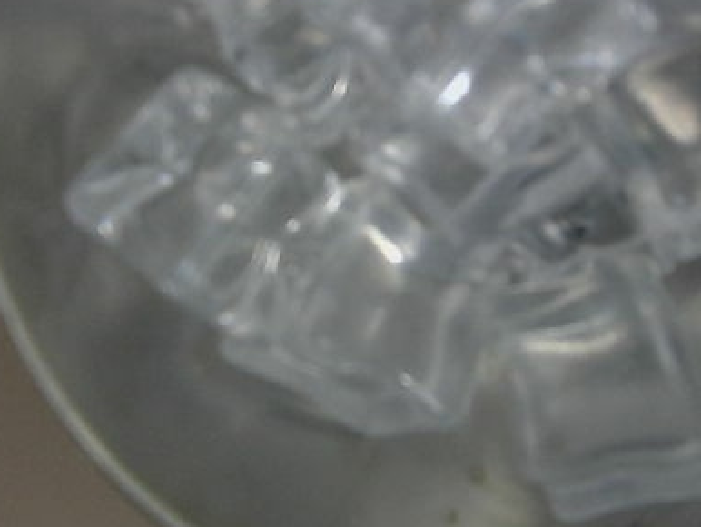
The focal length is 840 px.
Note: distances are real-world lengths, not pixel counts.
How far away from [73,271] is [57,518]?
28.3 cm

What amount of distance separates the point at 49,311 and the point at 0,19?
0.062m

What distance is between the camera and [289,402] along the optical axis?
167mm

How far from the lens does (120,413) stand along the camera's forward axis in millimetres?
155

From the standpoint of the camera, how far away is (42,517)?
1.368 ft

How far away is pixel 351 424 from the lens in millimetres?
165

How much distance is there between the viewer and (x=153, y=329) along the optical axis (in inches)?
6.80

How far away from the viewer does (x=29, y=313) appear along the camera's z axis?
6.34 inches

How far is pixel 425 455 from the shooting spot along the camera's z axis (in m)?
0.160

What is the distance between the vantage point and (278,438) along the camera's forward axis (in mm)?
160

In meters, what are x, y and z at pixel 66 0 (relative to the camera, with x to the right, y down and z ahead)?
(-0.060, -0.056, 0.183)

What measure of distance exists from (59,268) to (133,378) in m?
0.028

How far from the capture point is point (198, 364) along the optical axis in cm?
17.0

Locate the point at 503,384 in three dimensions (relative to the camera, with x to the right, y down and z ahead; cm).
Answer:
(3.1, 2.4, 16.9)

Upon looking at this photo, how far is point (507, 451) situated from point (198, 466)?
0.056 metres

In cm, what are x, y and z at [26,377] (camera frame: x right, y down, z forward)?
(-12.7, 4.4, 35.1)

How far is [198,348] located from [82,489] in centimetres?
26.1

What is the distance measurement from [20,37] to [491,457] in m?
0.128
